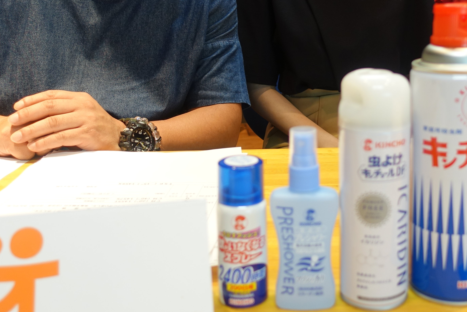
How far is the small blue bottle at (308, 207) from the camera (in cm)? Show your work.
Opposite edges: (303, 126), (303, 309)
Physical size: about 14.1 cm
Apparent size = 309 - 126 = 183 px
Focal length: about 620 px
Depth = focal length * physical size / apparent size = 620 * 14.1 / 183 = 47.8 cm
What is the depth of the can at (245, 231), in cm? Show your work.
Opposite edges: (240, 154), (243, 307)
Physical size: about 12.0 cm
Apparent size = sqrt((243 - 240)^2 + (307 - 154)^2) = 153 px
Depth = focal length * physical size / apparent size = 620 * 12.0 / 153 = 48.6 cm
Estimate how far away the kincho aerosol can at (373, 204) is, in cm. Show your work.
Opposite edges: (373, 68), (373, 310)
Physical size: about 18.8 cm
Apparent size = 310 - 68 = 242 px
Depth = focal length * physical size / apparent size = 620 * 18.8 / 242 = 48.2 cm
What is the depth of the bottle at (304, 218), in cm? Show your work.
Opposite edges: (303, 125), (303, 310)
Physical size: about 14.2 cm
Apparent size = 310 - 125 = 185 px
Depth = focal length * physical size / apparent size = 620 * 14.2 / 185 = 47.6 cm
